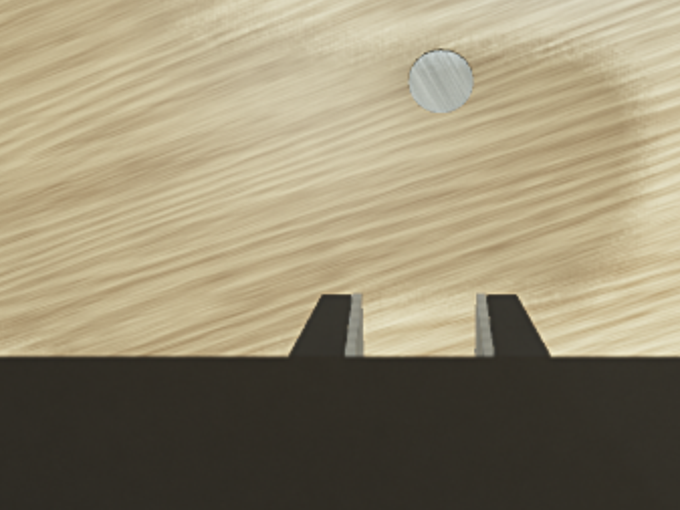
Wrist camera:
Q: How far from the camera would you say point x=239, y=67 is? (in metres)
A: About 0.265 m.
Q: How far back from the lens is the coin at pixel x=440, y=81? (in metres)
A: About 0.258 m.
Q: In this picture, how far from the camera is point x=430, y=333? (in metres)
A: About 0.299 m.
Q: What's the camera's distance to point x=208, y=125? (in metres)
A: About 0.274 m.
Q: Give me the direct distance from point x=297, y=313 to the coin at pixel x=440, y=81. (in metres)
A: About 0.092 m.
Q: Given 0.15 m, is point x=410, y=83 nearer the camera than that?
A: Nope.
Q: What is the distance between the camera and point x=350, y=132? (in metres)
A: About 0.270 m.
